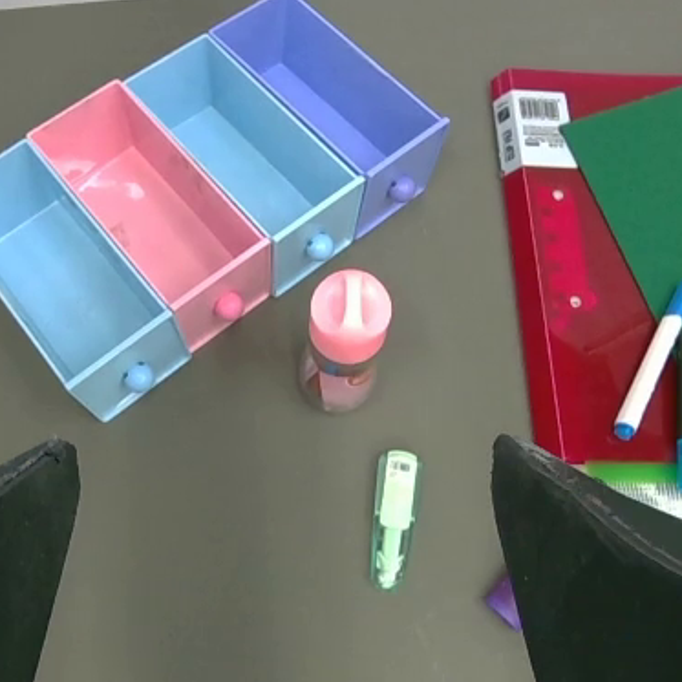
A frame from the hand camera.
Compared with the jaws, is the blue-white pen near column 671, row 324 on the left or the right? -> right
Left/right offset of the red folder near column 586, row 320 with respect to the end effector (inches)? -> 8.2 in right
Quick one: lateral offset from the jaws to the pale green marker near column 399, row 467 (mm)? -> 75 mm right
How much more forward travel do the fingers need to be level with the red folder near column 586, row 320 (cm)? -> 25.5 cm
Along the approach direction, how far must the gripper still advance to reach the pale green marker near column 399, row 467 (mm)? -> 158 mm
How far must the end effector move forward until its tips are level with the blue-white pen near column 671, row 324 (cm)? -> 24.2 cm
